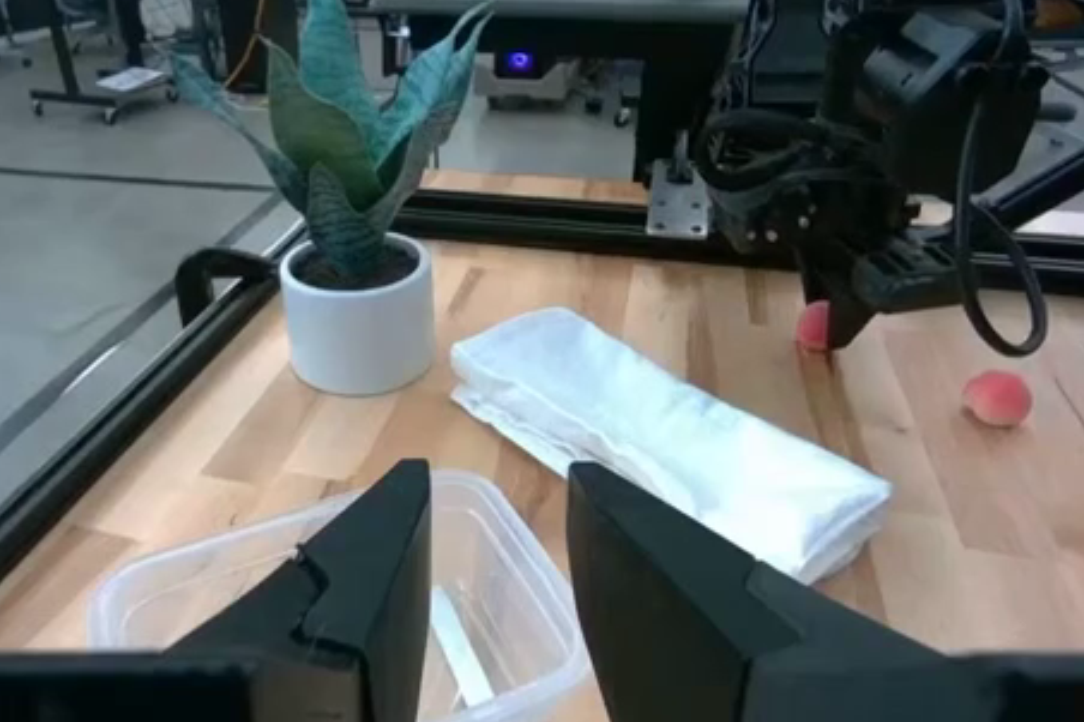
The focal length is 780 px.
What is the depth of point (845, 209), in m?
0.43
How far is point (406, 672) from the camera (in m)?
0.08
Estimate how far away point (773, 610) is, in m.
0.06
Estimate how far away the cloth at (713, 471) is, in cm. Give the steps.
True size ≈ 23.2 cm
Edge pixels: (469, 339), (857, 549)
Size in pixels = √((857 − 469)² + (549 − 339)²) = 441 px
Distance from the camera = focal length × true size ÷ size in pixels = 780 × 23.2 ÷ 441 = 41.0 cm
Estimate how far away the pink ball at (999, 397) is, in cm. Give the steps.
True size ≈ 3.3 cm
Edge pixels: (978, 419), (1020, 377)
Size in pixels = √((1020 − 978)² + (419 − 377)²) = 59 px
Distance from the camera = focal length × true size ÷ size in pixels = 780 × 3.3 ÷ 59 = 43.6 cm
